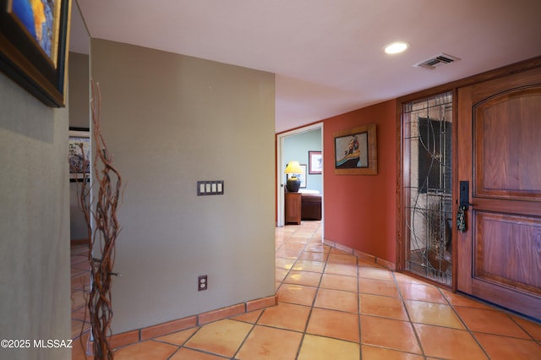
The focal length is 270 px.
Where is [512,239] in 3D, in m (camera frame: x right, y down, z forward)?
(2.12, 0.52, 2.37)

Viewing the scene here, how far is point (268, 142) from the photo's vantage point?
8.22 ft

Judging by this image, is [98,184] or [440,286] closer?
[98,184]

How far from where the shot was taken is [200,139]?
2217 millimetres

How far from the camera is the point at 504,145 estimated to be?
7.87 ft

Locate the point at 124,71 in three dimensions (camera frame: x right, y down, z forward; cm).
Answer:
(-105, -78, 195)

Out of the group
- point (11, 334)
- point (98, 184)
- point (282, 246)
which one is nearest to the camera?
point (11, 334)

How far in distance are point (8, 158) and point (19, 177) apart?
76 mm

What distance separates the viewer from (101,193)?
1.18m

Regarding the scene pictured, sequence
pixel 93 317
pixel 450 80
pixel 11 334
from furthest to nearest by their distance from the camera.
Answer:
pixel 450 80
pixel 93 317
pixel 11 334

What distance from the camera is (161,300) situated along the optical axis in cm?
208

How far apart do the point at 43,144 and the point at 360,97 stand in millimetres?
3264

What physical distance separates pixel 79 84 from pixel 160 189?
851 mm

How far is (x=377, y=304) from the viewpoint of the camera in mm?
2557

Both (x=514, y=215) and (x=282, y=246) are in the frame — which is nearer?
(x=514, y=215)

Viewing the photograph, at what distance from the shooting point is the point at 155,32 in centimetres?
182

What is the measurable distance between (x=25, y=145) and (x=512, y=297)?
3412 mm

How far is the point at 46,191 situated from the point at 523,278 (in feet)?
10.9

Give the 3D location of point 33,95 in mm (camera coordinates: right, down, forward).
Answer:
(-644, -228, 735)

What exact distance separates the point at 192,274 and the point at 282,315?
0.87 metres

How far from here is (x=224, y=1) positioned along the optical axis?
4.90ft

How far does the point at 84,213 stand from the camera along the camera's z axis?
1.21 m

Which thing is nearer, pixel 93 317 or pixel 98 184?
pixel 93 317
